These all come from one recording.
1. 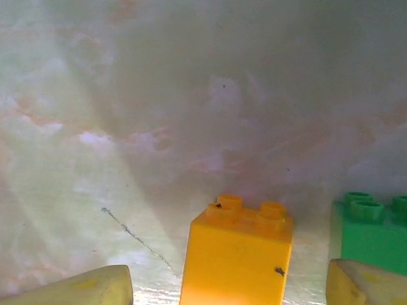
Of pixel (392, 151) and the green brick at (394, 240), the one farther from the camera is pixel (392, 151).
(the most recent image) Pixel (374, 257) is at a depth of 9.9cm.
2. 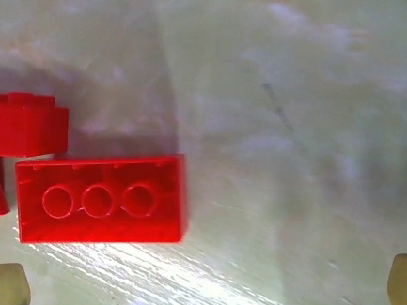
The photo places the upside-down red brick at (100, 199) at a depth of 14.1cm.
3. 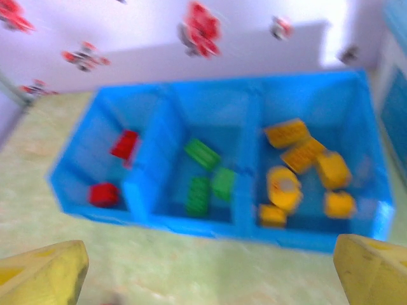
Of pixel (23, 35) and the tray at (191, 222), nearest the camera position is the tray at (191, 222).
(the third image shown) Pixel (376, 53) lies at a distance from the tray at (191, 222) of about 47.7cm.
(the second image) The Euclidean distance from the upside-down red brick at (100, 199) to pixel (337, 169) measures 9.6cm.
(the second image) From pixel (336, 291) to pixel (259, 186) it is 5.4cm.
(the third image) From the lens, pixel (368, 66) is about 50.3cm away.
